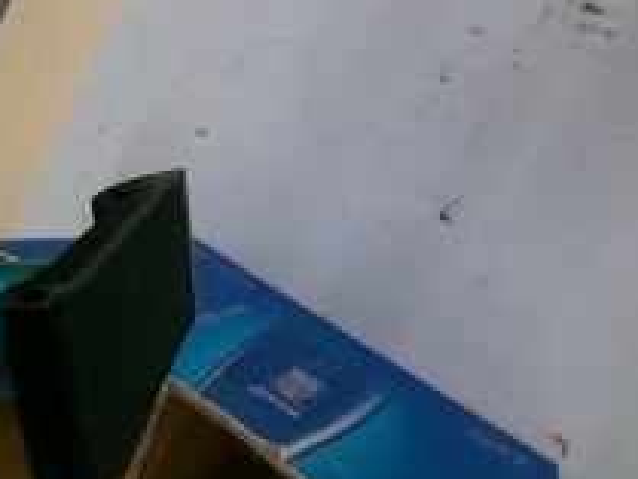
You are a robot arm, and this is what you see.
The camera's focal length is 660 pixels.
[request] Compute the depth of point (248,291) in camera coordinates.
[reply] 14.3 inches
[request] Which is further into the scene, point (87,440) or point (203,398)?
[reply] Point (203,398)
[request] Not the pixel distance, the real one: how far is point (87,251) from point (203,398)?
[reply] 6.2 inches
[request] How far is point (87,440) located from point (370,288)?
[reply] 11.9 inches
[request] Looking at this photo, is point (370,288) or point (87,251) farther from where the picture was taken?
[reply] Point (370,288)
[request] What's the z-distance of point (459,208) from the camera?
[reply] 14.2 inches
